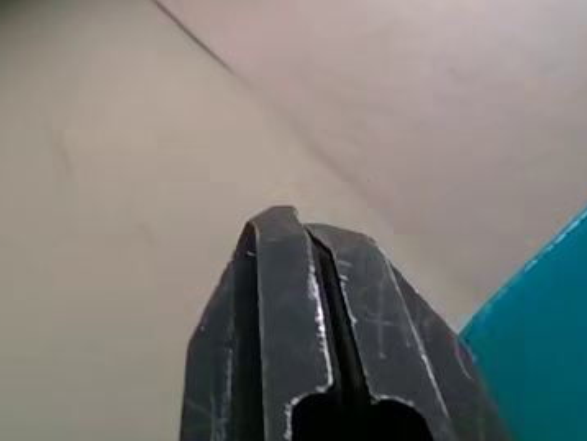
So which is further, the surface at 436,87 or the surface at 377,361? surface at 436,87
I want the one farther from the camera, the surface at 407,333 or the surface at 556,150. surface at 556,150
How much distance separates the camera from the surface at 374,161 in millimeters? 262
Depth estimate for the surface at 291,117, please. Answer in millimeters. 278
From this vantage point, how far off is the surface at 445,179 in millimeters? 255
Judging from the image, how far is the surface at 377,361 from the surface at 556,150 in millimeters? 225
